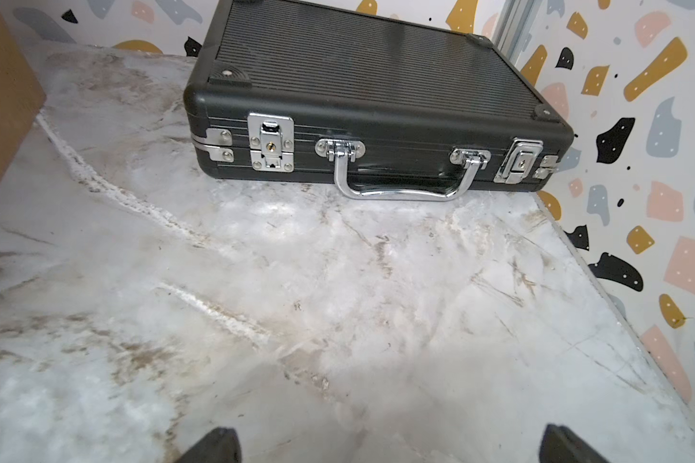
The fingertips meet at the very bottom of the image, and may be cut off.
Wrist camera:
**By how much should the gripper move forward to bring its tips level with the black briefcase? Use millimeters. A rough figure will do.**
186

